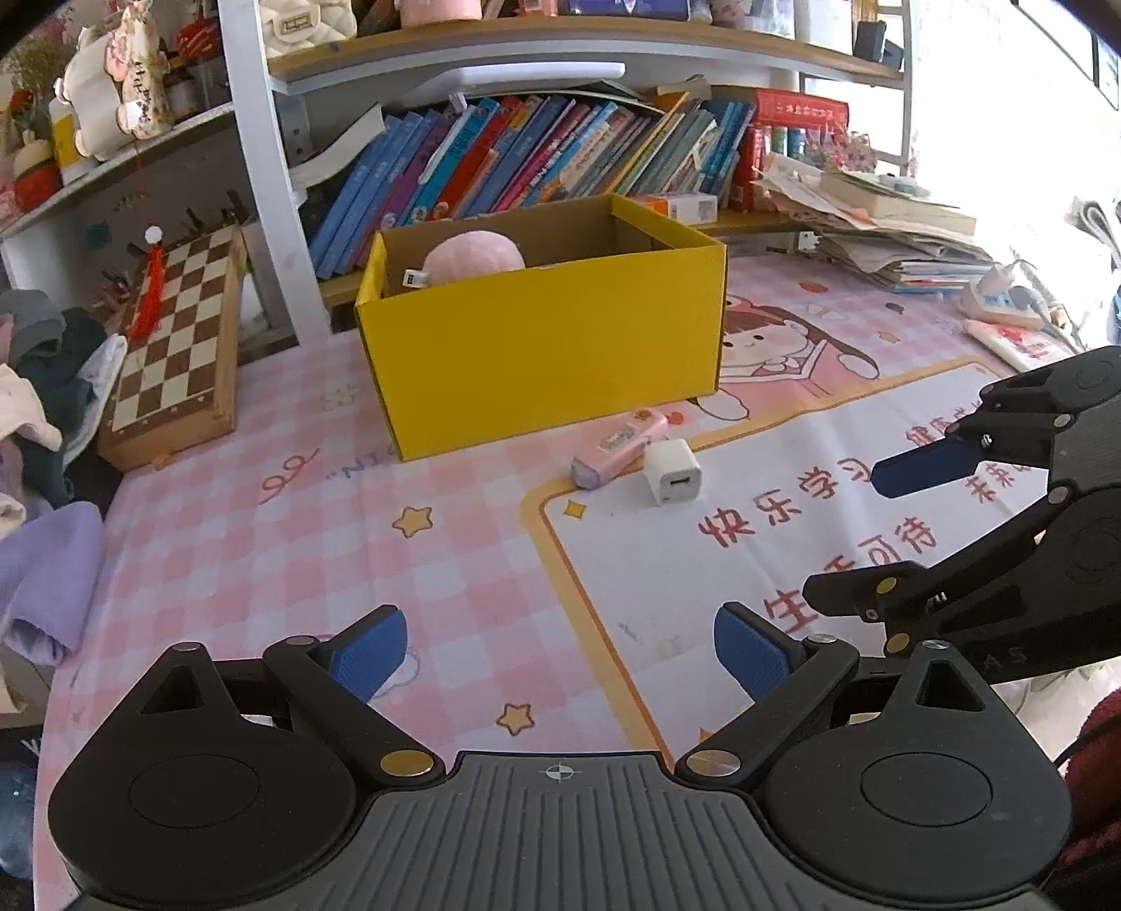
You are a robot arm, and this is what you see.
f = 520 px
<question>To give the white charger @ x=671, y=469 more sideways clearance from the pink plush toy, which way should the white charger be slid in the image, left or right?
1. right
2. left</question>
<answer>1. right</answer>
<question>Which way would a fan aimed from the white charger at the pink plush toy push the air, right or left as seen by the camera?
1. right
2. left</question>
<answer>2. left</answer>
<question>Cutting away the image from the top down, is the pink plush toy gone before the white charger?
1. no
2. yes</question>
<answer>2. yes</answer>
